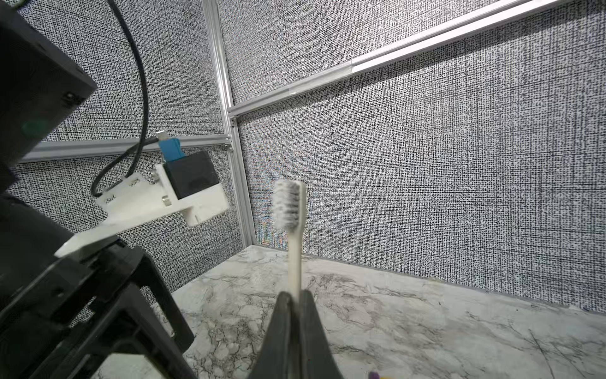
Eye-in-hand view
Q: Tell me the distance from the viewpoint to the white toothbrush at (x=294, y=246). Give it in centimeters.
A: 8.5 cm
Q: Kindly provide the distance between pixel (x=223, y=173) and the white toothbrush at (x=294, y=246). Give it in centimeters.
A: 74.0 cm
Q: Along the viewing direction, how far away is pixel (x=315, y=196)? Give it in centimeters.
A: 64.5 cm
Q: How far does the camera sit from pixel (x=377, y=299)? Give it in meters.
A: 0.445 m
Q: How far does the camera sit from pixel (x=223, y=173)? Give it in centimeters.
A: 77.4 cm
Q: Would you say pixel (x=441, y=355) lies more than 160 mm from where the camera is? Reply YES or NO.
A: YES
